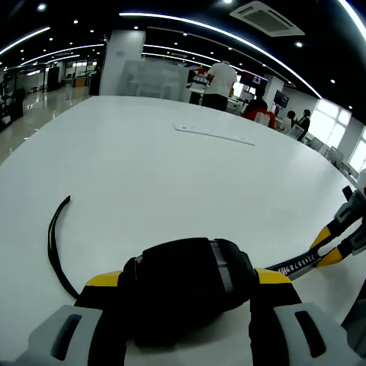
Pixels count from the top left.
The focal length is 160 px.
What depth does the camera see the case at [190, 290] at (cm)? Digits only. 6
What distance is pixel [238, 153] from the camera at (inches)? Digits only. 17
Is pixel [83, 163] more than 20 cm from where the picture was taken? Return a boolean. True
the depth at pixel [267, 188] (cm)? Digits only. 31
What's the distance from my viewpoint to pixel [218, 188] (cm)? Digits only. 27
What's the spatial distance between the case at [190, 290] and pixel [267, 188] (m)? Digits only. 0.31
